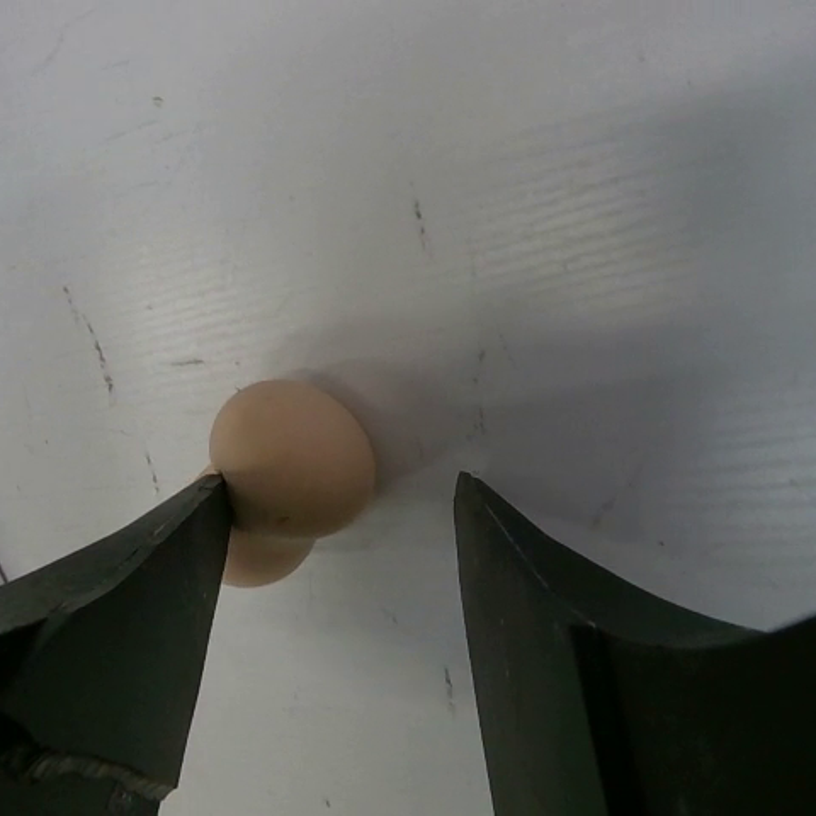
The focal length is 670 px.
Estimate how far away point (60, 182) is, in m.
0.183
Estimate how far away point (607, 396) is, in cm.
13.6
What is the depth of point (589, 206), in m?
0.128
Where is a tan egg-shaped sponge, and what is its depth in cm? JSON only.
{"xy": [289, 478], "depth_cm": 14.5}
